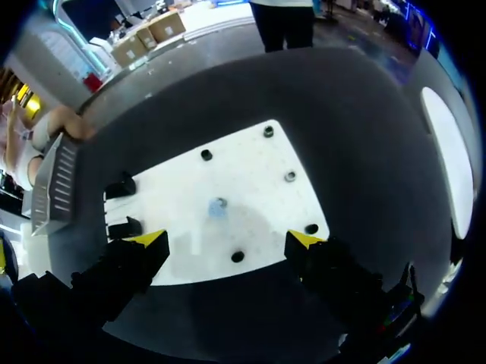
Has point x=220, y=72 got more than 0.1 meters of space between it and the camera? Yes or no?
yes
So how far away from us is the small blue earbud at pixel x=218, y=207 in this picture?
0.167 meters
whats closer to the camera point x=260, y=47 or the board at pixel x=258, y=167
the board at pixel x=258, y=167
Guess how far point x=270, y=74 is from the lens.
0.231 meters
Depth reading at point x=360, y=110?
0.180 meters
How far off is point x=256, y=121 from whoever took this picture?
0.204 meters
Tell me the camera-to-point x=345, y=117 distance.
0.182 meters
